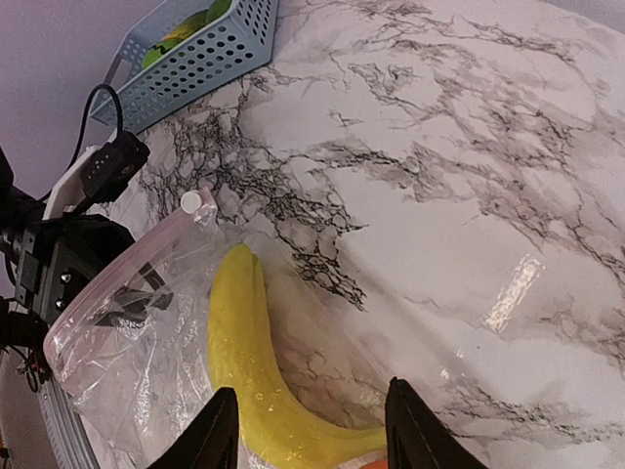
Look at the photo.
If pixel size alone were used to judge real size, would that method overestimate or underestimate the yellow banana located at column 287, row 435 relative to the small white round slider located at column 191, row 199?
1) underestimate
2) overestimate
2)

If you set aside whichever of the small white round slider located at column 191, row 199 and the yellow banana located at column 287, row 435 is farther from the camera, is the small white round slider located at column 191, row 199 what remains?
1) yes
2) no
2)

To bring the yellow banana located at column 287, row 435 horizontally closer to the small white round slider located at column 191, row 199, is moving it leftward in the image the wrong way?
1) yes
2) no
2)

With the photo rotated by one half turn, is the small white round slider located at column 191, row 199 to the left or right of the yellow banana located at column 287, row 435?
1) right
2) left
1)

In pixel coordinates with the origin at the top-left and y increasing downward, which has the smaller y value: the small white round slider located at column 191, row 199 or the yellow banana located at column 287, row 435?
1) the yellow banana
2) the small white round slider
2)

